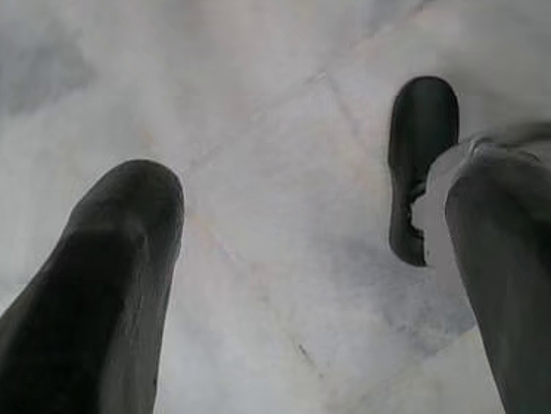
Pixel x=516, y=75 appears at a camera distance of 58.3 cm.
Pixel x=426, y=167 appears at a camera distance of 56.8 cm.
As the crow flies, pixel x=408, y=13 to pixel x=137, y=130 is 30.0 cm.
